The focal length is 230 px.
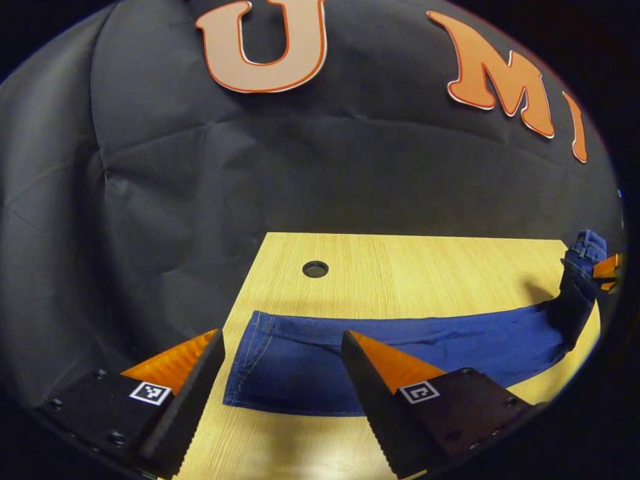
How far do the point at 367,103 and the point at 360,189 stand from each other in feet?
0.745

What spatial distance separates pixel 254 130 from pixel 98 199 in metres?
0.431

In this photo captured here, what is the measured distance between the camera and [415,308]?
0.383 meters

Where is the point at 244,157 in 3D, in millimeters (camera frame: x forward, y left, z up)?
(455, 161, 208)

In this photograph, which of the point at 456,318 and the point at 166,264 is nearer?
the point at 456,318

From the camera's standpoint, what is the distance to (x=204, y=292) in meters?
0.619

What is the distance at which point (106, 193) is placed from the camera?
36.5 centimetres

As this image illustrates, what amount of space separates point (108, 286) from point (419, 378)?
2.332ft

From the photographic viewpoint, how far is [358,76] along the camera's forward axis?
0.329 meters

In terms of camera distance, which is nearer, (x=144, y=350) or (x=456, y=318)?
(x=456, y=318)

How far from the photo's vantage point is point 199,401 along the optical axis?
7.0cm

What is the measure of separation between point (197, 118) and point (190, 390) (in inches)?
20.29

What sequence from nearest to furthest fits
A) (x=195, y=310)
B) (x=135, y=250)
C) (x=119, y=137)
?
(x=119, y=137)
(x=135, y=250)
(x=195, y=310)

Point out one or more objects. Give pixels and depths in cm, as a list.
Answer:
- light wooden table (432, 266): 49.5 cm

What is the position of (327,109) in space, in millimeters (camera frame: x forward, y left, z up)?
(387, -26, 293)

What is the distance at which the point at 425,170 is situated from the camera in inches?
18.66

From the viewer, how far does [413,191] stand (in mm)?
515

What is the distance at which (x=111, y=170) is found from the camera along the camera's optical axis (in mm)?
348
